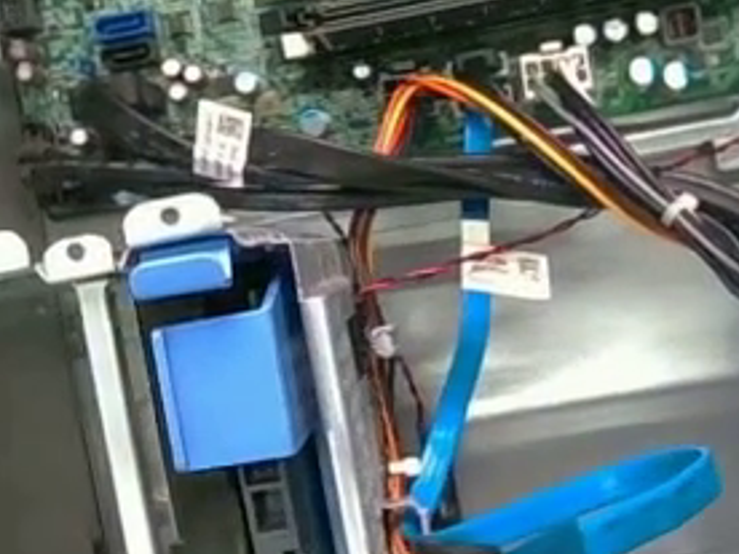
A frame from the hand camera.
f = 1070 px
[request] Is the spot at [194, 298] set back farther from the camera than the spot at [84, 378]?
[reply] no
[request] From the camera's point of view, how much farther is the spot at [729, 392] than the spot at [247, 319], in cm? Digits only.
[reply] 15.0
[request] need distance the spot at [129, 512] to the spot at [729, 392]
(Unit: cm) Digits only.
[reply] 21.4
[request] how far away is the spot at [129, 512] from the camera in this shot
(Unit: cm) Digits only.
[reply] 19.1
[request] Looking at this photo, is the spot at [253, 263] or the spot at [689, 306] farther from where the picture was taken?
[reply] spot at [689, 306]
